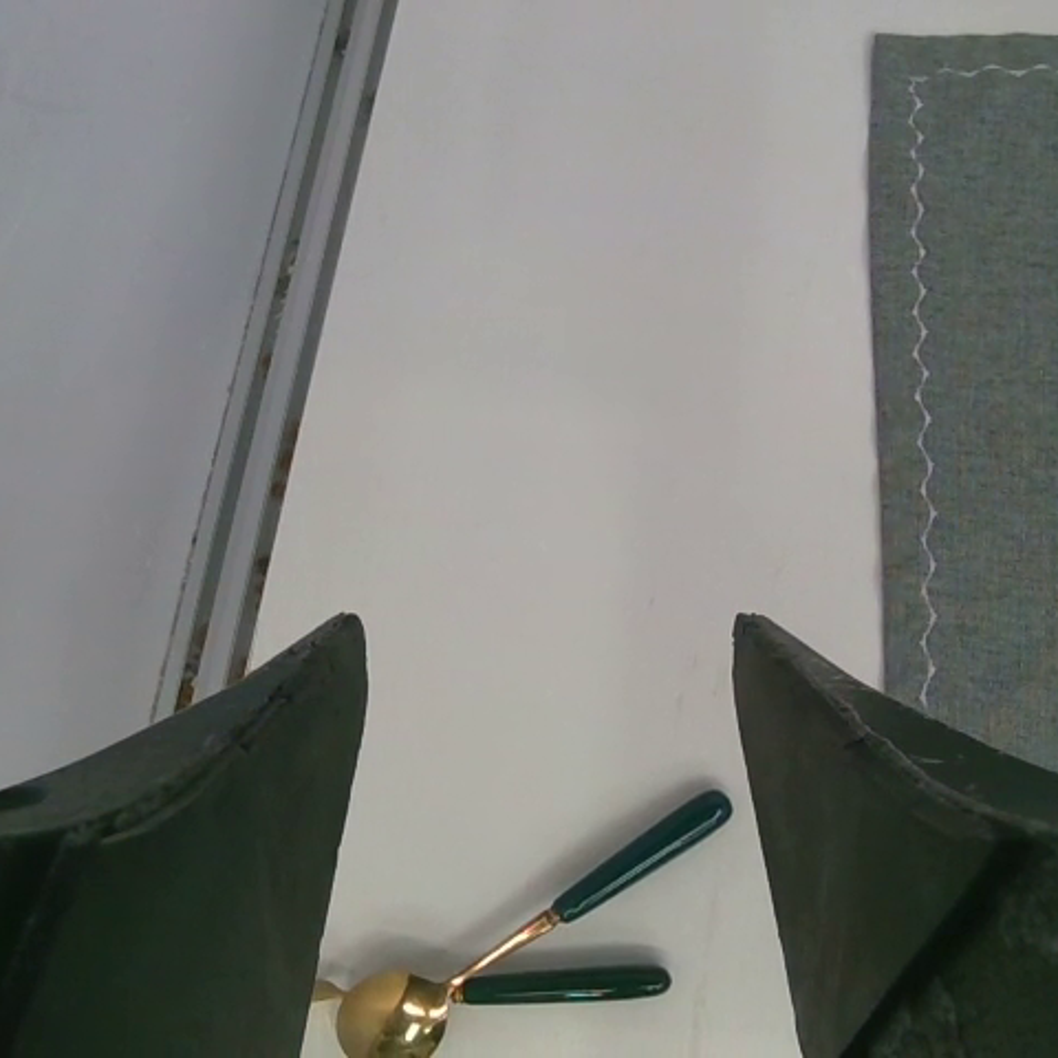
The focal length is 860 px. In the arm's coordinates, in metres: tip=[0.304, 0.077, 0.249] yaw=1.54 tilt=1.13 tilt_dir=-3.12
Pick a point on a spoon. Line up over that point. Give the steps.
Spoon: at (393, 1015)
Where the gripper would land: (616, 706)
Error right in the image: about -0.094 m
Error up in the image: about -0.125 m
Image right, in the arm's axes = (cos(yaw), sin(yaw)) = (cos(1.54), sin(1.54)) = (0.031, 1.000)
Image up, in the arm's axes = (-sin(yaw), cos(yaw)) = (-1.000, 0.031)
Move = error right * image right + error up * image up = -0.094 * (0.031, 1.000) + (-0.125) * (-1.000, 0.031) = (0.122, -0.098) m
New position = tip + move = (0.304, 0.077) + (0.122, -0.098) = (0.426, -0.021) m
Distance to move = sqrt(0.122^2 + (-0.098)^2) = 0.156 m
Lined up before the move (within 0.02 m)? 0.156 >= 0.02, so no
